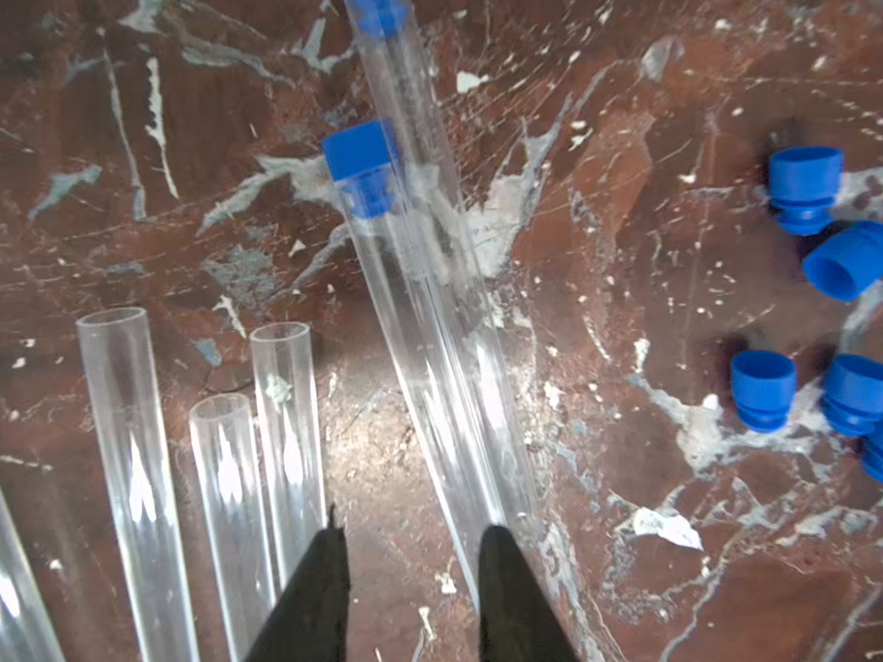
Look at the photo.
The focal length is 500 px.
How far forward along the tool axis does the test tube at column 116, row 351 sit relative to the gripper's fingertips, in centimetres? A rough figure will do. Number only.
5
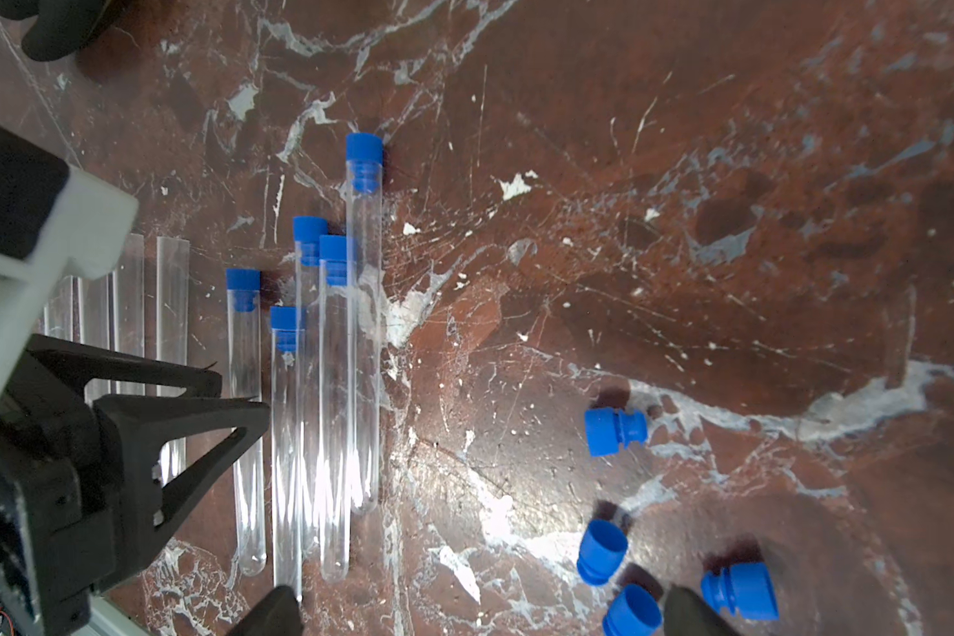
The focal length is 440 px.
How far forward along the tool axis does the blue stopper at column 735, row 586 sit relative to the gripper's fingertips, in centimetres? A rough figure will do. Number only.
3
